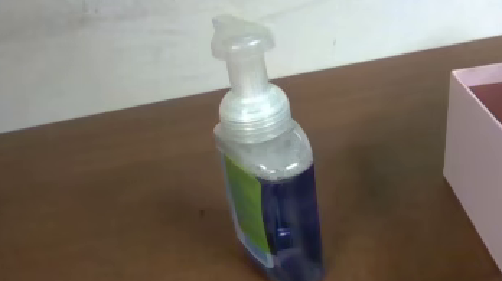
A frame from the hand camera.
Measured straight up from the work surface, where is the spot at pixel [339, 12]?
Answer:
Its height is 71 millimeters.
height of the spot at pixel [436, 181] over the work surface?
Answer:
Its height is 0 millimeters.
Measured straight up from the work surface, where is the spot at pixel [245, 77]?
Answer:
It's 152 millimeters up.
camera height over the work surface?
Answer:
The camera is at 247 millimeters.
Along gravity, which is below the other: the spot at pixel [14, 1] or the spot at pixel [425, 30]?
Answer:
It's the spot at pixel [425, 30].
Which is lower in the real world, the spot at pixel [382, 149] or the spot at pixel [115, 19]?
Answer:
It's the spot at pixel [382, 149].
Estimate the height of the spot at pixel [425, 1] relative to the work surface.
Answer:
It's 63 millimeters up.
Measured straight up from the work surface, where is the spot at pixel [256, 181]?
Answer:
Its height is 93 millimeters.
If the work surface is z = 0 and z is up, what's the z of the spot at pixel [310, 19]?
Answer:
It's 69 millimeters up.
